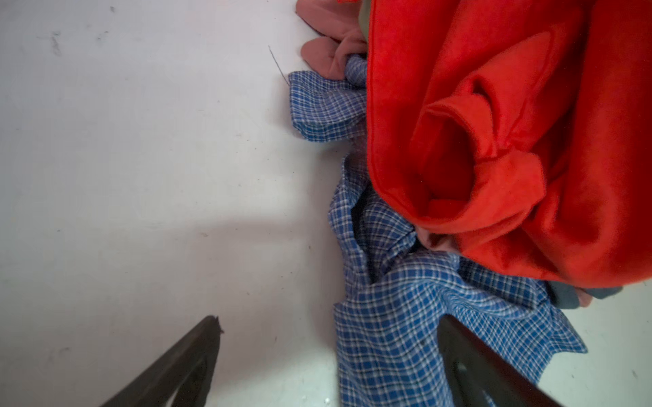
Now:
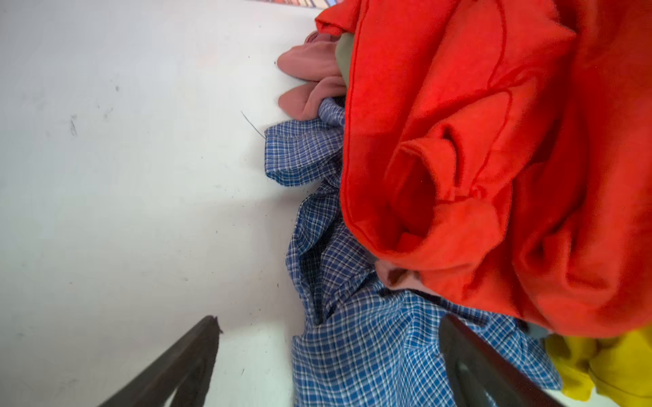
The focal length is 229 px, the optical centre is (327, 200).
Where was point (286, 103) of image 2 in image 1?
[309, 56]
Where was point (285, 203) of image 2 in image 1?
[313, 158]
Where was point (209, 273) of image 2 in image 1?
[232, 230]
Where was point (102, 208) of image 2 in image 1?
[99, 147]
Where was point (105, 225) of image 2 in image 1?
[104, 166]
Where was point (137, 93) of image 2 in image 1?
[138, 19]
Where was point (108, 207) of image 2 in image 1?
[107, 147]
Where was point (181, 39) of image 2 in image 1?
out of view
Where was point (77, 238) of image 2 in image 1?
[68, 180]
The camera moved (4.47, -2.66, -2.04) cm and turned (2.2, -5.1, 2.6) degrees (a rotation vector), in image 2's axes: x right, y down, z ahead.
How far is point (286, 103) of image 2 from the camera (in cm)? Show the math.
Match in image 1: (309, 56)
Lens distortion: small, but non-square pixels can throw off triangulation
Depth by eye: about 25.2 cm
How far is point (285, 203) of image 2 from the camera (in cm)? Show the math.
Match in image 1: (313, 158)
Lens distortion: small
Corrected for the turn = (313, 158) rotated by (-2.2, 5.1, -2.6) degrees = (332, 167)
Parallax in x = 332 - 285 = 47 px
Pixels from centre = 332 - 327 = 5 px
Depth = (focal length * move right - pixels from centre * move ahead) / parallax = (229 * 4.47 - 5 * (-2.04)) / 47 = (1023.63 - (-10.2)) / 47 = 1033.83 / 47 = 22.0 cm
